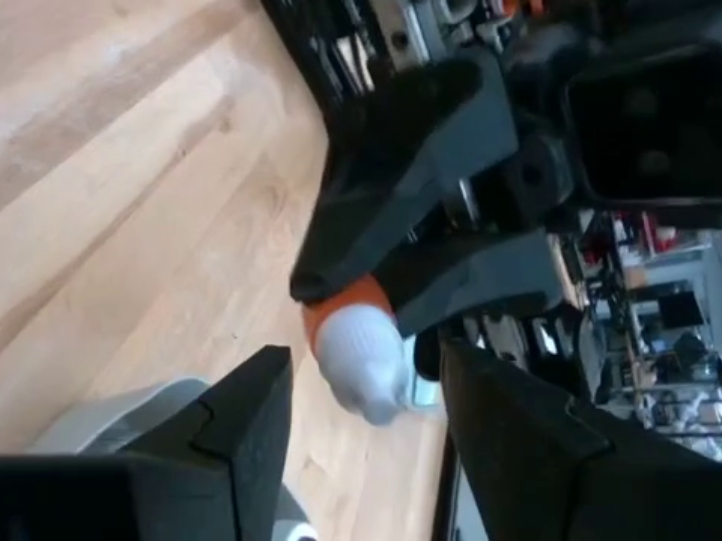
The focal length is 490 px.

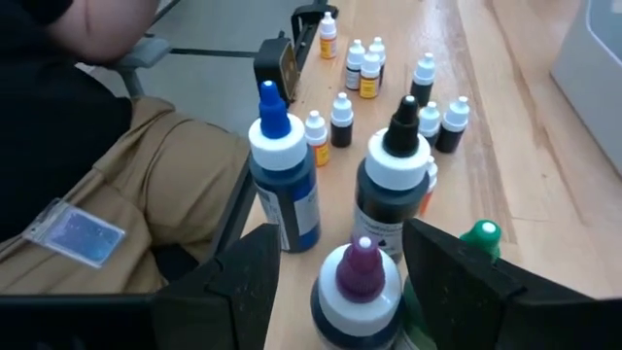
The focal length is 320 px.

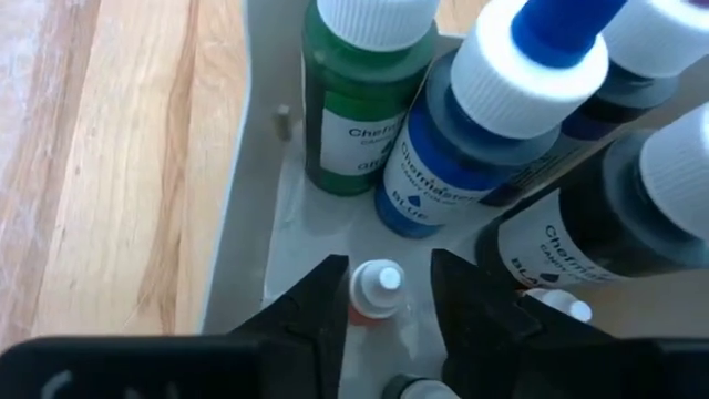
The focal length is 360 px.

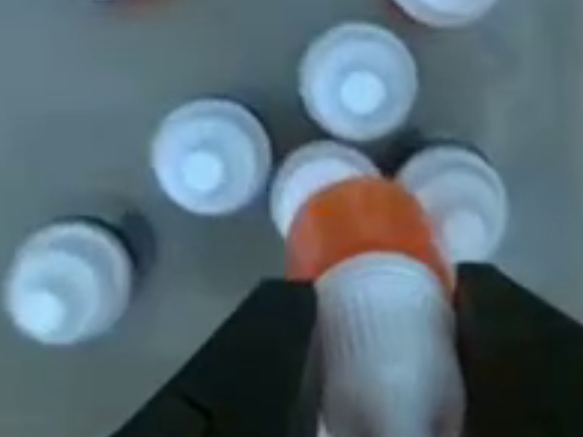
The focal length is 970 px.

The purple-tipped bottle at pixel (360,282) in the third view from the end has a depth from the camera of 97 millimeters.
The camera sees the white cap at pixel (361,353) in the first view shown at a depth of 98 millimeters.
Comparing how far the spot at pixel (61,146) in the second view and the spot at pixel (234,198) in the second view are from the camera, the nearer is the spot at pixel (234,198) in the second view.
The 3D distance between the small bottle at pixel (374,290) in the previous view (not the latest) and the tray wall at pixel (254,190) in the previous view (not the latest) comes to 51 millimeters.
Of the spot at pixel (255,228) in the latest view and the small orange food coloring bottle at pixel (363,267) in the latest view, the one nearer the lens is the small orange food coloring bottle at pixel (363,267) in the latest view.
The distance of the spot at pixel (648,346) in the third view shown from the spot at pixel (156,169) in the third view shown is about 166 millimeters.
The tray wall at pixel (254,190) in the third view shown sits 118 millimeters from the camera.
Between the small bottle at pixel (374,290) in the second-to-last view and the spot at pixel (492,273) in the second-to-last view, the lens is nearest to the small bottle at pixel (374,290) in the second-to-last view.
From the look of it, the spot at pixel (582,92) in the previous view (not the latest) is 68 millimeters from the camera.
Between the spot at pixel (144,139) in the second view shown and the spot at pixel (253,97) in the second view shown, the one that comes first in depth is the spot at pixel (144,139) in the second view shown.
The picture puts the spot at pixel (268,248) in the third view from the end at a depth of 86 millimeters.
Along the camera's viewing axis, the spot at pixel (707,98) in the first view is 132 millimeters out.
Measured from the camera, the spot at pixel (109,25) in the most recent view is 173 millimeters away.
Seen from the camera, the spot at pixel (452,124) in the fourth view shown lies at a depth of 175 millimeters.
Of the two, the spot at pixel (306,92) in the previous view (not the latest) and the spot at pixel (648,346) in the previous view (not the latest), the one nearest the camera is the spot at pixel (648,346) in the previous view (not the latest).
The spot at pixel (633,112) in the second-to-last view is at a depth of 93 millimeters.
